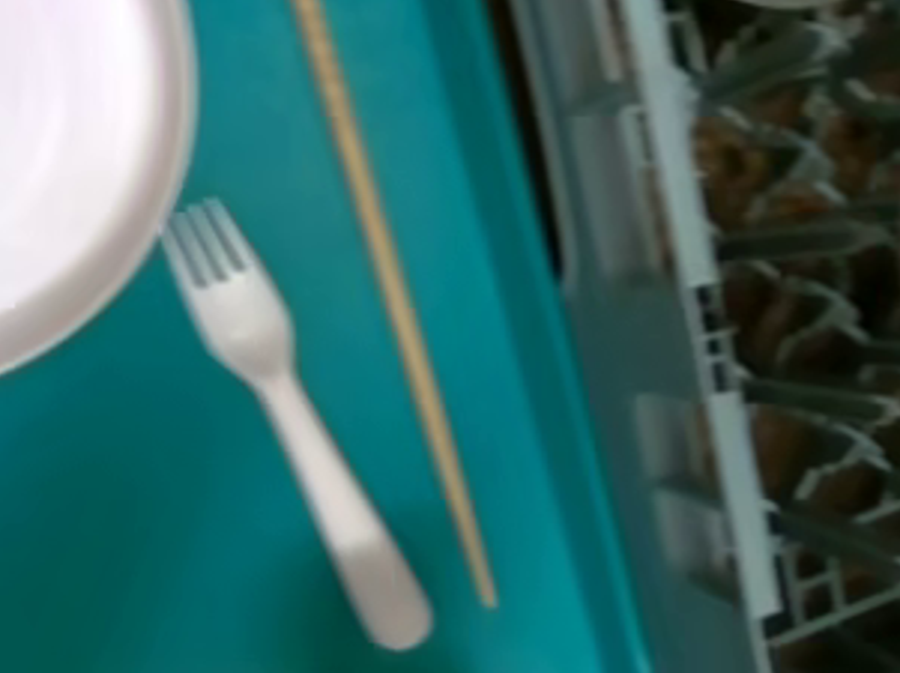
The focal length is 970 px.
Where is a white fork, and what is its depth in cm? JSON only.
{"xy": [240, 312], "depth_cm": 30.1}
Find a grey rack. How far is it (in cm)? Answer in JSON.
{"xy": [799, 495], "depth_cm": 37.5}
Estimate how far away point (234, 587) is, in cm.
32.0
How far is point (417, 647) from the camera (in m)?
0.344
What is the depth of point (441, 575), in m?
0.343
